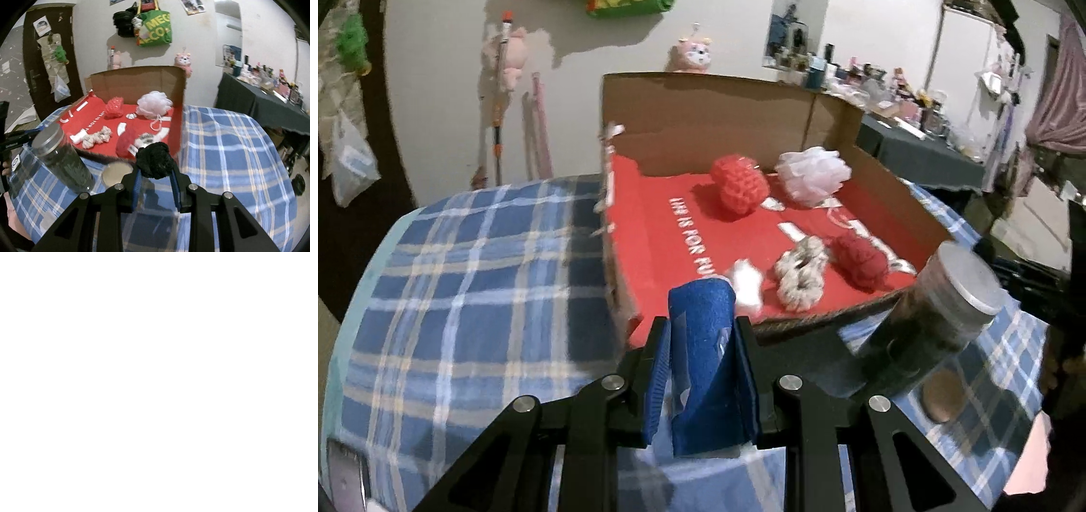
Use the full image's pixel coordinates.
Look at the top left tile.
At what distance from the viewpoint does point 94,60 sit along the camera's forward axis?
3.714 feet

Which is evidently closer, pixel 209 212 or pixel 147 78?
pixel 209 212

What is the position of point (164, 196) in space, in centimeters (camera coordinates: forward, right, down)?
(17.1, 1.4, 9.9)

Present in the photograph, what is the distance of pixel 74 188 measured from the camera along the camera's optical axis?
15.2 centimetres

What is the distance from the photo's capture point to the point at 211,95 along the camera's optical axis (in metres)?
1.165

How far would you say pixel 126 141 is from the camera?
0.733 ft

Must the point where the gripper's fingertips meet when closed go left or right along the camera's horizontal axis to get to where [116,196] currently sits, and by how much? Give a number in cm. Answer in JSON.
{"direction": "left", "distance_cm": 2.5}

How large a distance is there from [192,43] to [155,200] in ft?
4.125

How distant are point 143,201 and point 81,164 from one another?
0.117 metres

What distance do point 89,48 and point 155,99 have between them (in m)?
1.475

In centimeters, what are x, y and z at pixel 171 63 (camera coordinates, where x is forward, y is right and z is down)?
(104.3, 16.5, -72.8)

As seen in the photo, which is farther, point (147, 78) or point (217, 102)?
point (217, 102)

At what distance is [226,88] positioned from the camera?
893 mm

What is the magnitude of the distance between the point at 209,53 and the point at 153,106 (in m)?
1.076

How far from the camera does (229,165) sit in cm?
20.2

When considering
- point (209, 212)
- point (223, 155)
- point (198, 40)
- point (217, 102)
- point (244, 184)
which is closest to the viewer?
point (209, 212)

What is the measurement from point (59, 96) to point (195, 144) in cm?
144.3

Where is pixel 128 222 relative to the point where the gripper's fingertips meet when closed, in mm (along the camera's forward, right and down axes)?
(8, -41, 94)

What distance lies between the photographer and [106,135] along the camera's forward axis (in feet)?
0.859

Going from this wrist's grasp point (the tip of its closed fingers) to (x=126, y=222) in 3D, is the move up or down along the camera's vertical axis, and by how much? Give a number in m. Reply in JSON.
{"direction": "down", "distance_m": 0.094}

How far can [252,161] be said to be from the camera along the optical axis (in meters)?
0.196

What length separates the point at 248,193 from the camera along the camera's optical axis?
0.147m

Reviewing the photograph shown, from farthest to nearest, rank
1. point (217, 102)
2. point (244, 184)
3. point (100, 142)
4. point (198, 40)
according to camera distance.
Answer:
point (217, 102)
point (198, 40)
point (100, 142)
point (244, 184)

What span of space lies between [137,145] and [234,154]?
21.7 centimetres

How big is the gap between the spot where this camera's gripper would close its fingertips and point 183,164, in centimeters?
9.9

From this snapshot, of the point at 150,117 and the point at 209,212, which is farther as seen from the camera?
the point at 150,117

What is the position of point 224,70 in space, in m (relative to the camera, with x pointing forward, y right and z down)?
(0.945, 0.719, -0.659)
